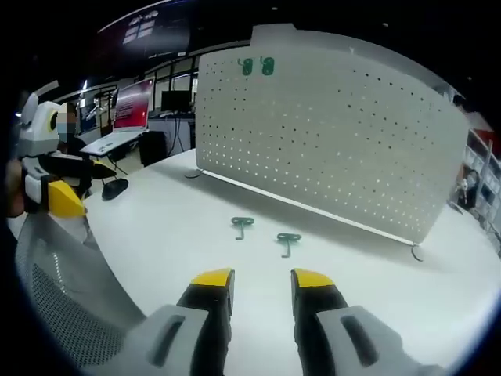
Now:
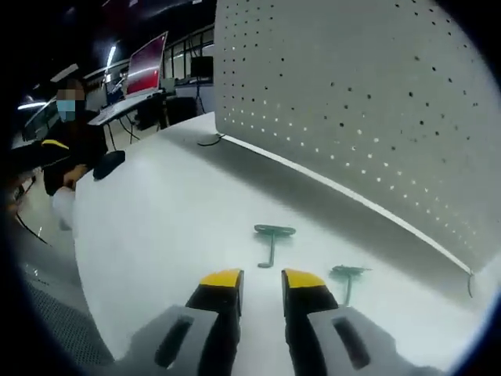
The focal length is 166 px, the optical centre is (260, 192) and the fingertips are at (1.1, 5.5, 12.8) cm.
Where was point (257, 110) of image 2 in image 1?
[229, 154]
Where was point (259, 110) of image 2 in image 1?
[231, 154]
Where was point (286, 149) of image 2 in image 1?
[254, 180]
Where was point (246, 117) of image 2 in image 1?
[220, 158]
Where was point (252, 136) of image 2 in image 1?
[226, 171]
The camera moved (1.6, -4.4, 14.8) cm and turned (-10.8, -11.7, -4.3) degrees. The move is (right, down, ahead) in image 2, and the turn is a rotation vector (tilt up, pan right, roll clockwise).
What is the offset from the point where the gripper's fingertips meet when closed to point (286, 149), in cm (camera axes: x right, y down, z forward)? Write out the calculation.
Same point in image 1: (254, 180)
Lens distortion: small
With the camera's turn undone = (254, 180) rotated by (10.8, 11.7, 4.3) degrees = (291, 148)
Parallax in x = 291 - 286 = 5 px, too small to triangulate
Estimated depth ≈ 27.3 cm
Right of the camera ≈ 4.4 cm
Down from the camera ≈ -7.3 cm
Offset = (right, down, depth) - fingertips = (4.4, -7.3, 27.3) - (1.1, 5.5, 12.8) = (3.3, -12.8, 14.5) cm
Between the fingers? no
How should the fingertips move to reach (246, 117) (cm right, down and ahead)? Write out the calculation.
Same point in image 1: (220, 158)
Lens distortion: small
With the camera's turn undone = (220, 158) rotated by (10.8, 11.7, 4.3) degrees = (257, 123)
Parallax in x = 257 - 246 = 11 px
Pixels from centre = 257 - 260 = -3 px
Depth = (focal length · move right - pixels from centre · move ahead) / parallax = (166 · 1.6 - (-3) · 14.8) / 11 = (265.6 - (-44.4)) / 11 = 310 / 11 = 28.2 cm
Right of the camera ≈ -2.6 cm
Down from the camera ≈ -13.9 cm
Offset = (right, down, depth) - fingertips = (-2.6, -13.9, 28.2) - (1.1, 5.5, 12.8) = (-3.7, -19.4, 15.4) cm
Between the fingers? no
